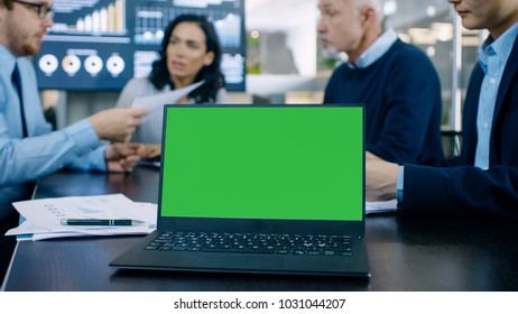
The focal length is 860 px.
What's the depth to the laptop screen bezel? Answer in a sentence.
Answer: The camera sees the laptop screen bezel at a depth of 1.23 m.
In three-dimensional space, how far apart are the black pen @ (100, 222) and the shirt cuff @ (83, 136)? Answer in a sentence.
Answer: In the real scene, the black pen @ (100, 222) and the shirt cuff @ (83, 136) are separated by 0.75 m, point to point.
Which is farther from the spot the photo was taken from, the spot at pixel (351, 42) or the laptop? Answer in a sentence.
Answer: Between the spot at pixel (351, 42) and the laptop, the object deeper in the scene is the spot at pixel (351, 42).
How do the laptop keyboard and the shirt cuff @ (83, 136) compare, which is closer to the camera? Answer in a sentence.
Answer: Looking at the laptop keyboard and the shirt cuff @ (83, 136), the camera sits closer to the laptop keyboard.
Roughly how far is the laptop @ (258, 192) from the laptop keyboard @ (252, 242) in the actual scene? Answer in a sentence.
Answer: The laptop keyboard @ (252, 242) lies at a distance from the laptop @ (258, 192) of about 0.10 m.
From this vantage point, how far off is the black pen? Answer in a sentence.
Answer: From the viewpoint of this photo, the black pen is 1.31 m away.
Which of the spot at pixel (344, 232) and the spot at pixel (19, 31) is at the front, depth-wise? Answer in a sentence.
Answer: Between the spot at pixel (19, 31) and the spot at pixel (344, 232), the nearer to the camera turns out to be the spot at pixel (344, 232).
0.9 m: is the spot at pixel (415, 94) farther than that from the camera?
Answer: yep
